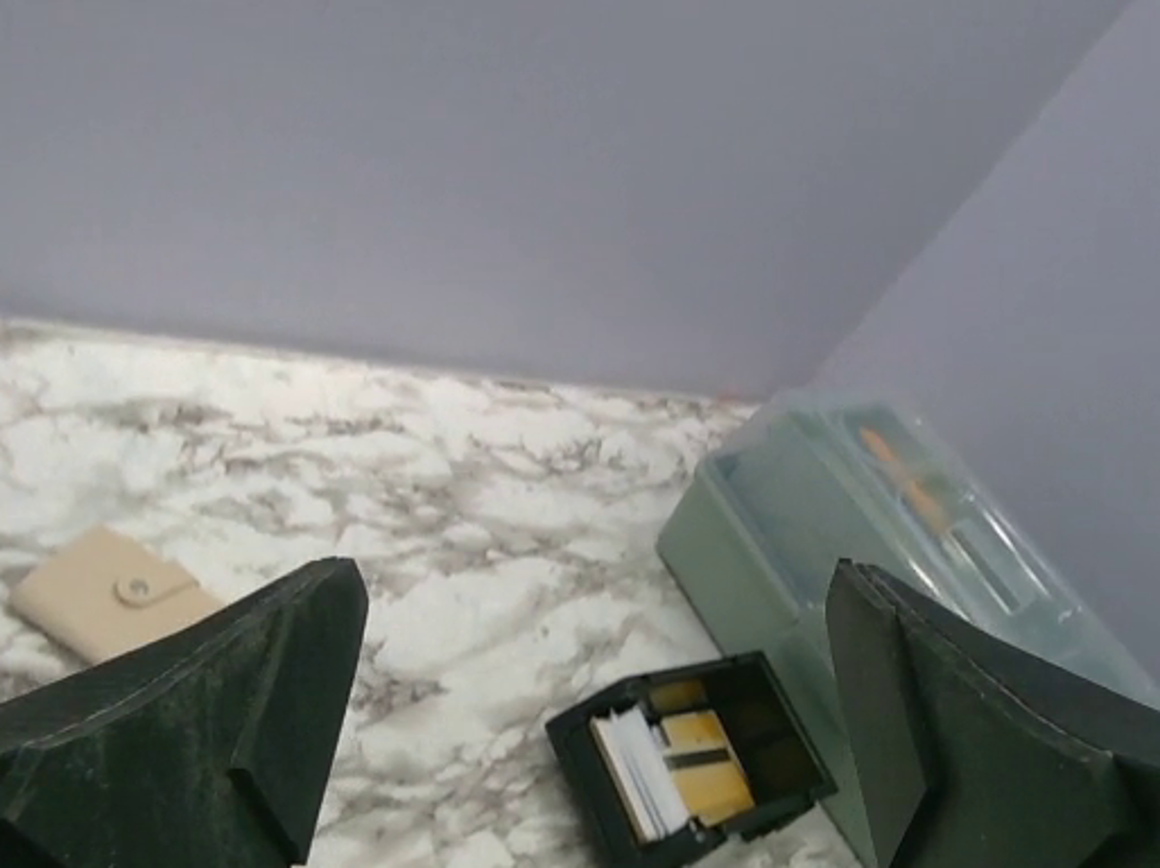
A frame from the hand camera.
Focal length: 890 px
How much is the width of the small black tray?
(A) 12.1 centimetres
(B) 6.8 centimetres
Answer: (A) 12.1 centimetres
Find the distance between the small black tray and the camera.
(A) 31.5 centimetres
(B) 137.0 centimetres
(C) 65.7 centimetres
(D) 285.8 centimetres
Answer: (C) 65.7 centimetres
What is the Euclidean distance between the small black tray located at column 790, row 778 and the wallet located at column 107, row 597?
(A) 48.1 centimetres
(B) 22.9 centimetres
Answer: (A) 48.1 centimetres
Range to the wallet?
(A) 54.5 centimetres
(B) 29.9 centimetres
Answer: (A) 54.5 centimetres
